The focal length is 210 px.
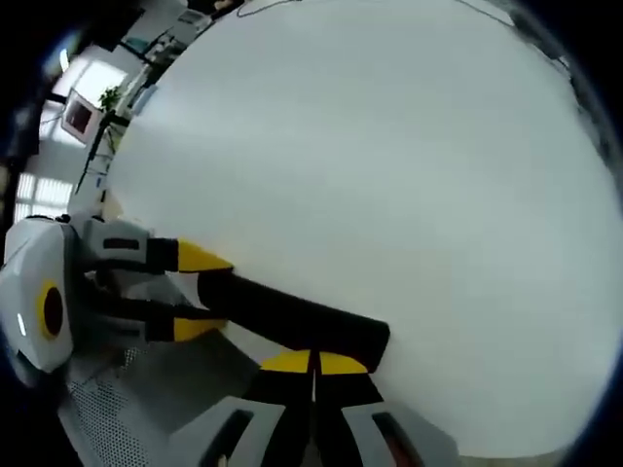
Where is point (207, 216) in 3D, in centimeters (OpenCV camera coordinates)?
(-9.8, -3.2, 17.5)

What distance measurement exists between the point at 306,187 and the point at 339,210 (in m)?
0.031

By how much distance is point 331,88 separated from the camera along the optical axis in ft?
0.474

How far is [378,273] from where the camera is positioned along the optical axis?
0.124 metres

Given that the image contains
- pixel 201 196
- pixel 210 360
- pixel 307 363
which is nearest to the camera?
pixel 307 363

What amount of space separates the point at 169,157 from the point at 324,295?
10.89 inches

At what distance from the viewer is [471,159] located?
0.105 meters

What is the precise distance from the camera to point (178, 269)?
0.119 metres

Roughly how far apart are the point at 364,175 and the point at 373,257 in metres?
0.056

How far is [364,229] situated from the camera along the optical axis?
0.129 metres

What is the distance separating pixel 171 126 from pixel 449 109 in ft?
1.222

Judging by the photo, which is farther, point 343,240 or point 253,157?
point 253,157

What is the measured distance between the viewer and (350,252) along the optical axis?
13.1 centimetres

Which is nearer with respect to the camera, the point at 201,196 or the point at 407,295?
the point at 407,295

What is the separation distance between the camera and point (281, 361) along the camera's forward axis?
9.0 cm

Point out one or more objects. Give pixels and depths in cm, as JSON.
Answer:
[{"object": "remote", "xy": [302, 321], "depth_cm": 11.9}]

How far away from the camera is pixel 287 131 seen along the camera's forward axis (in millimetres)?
154

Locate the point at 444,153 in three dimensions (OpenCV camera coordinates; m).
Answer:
(0.094, -0.070, 0.112)
